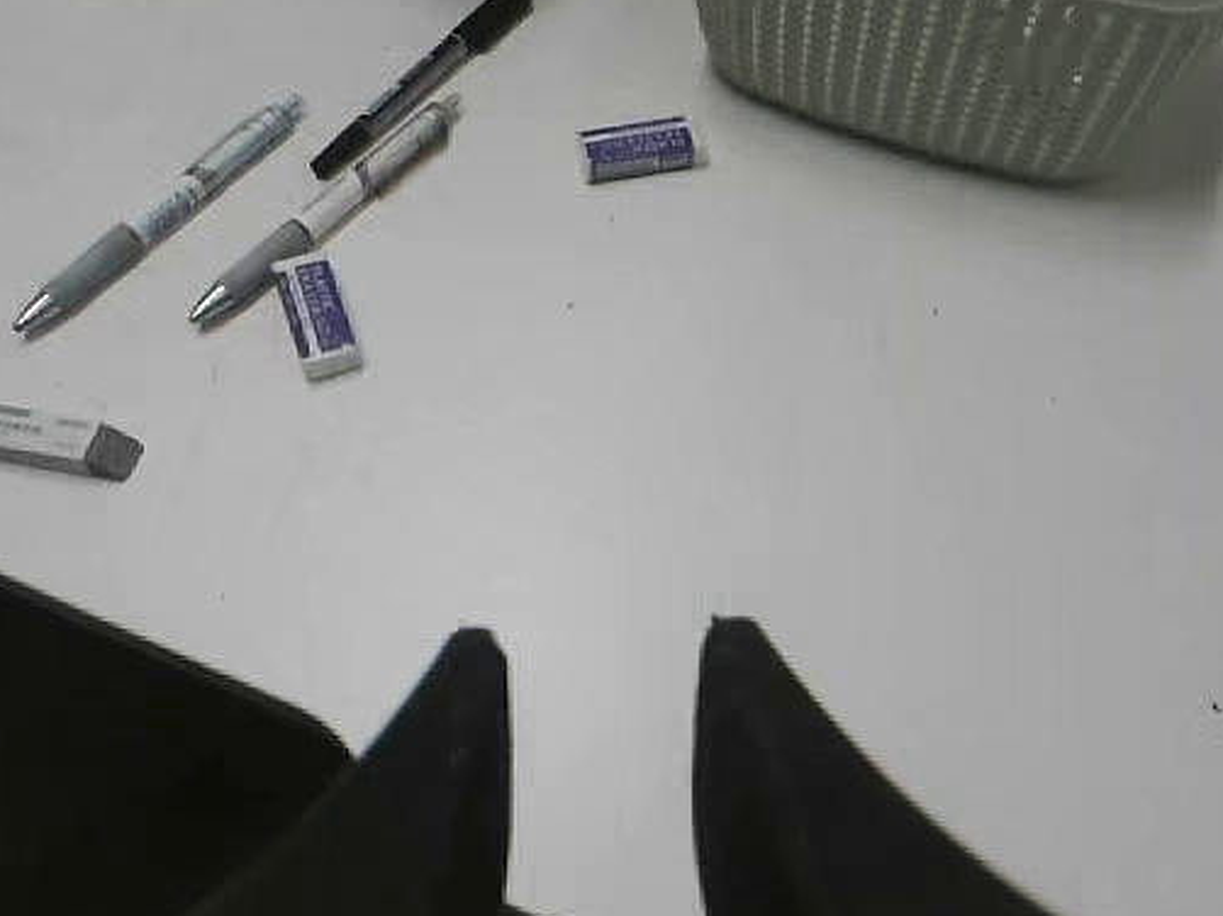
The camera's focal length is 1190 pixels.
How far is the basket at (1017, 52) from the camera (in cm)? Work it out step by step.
Real size ≈ 17.5 cm
Opposite edges: (712, 54), (1197, 54)
Size in pixels = 1197 − 712 = 485 px
Depth = focal length × real size / size in pixels = 1190 × 17.5 / 485 = 42.9 cm
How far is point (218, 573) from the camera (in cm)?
36.7
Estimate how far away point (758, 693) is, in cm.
10.2
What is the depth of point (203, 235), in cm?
44.4
